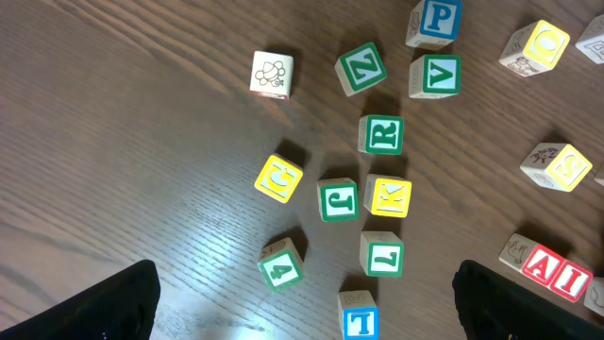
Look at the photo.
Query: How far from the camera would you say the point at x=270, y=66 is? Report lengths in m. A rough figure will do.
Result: 0.24
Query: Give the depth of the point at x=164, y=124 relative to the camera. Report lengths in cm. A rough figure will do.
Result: 27
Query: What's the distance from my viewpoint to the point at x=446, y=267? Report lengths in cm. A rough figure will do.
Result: 29
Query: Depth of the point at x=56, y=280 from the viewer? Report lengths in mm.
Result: 277
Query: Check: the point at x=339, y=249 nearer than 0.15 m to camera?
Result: No
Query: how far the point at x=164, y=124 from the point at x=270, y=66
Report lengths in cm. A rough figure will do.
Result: 11
